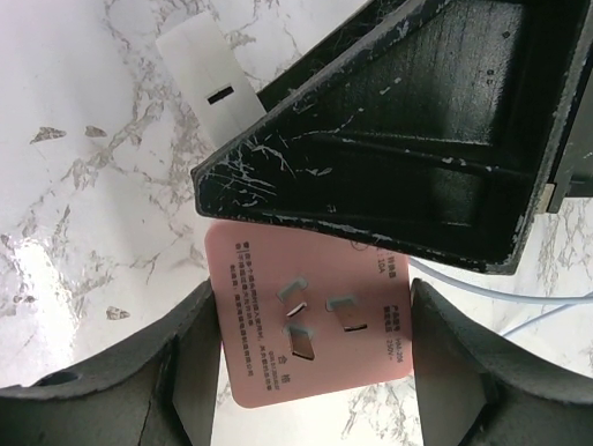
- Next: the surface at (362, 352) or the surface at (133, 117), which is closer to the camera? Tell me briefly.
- Pretty sure it's the surface at (362, 352).
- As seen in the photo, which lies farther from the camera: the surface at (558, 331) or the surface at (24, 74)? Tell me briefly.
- Probably the surface at (558, 331).
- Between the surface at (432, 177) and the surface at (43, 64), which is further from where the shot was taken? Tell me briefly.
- The surface at (43, 64), it's more distant.
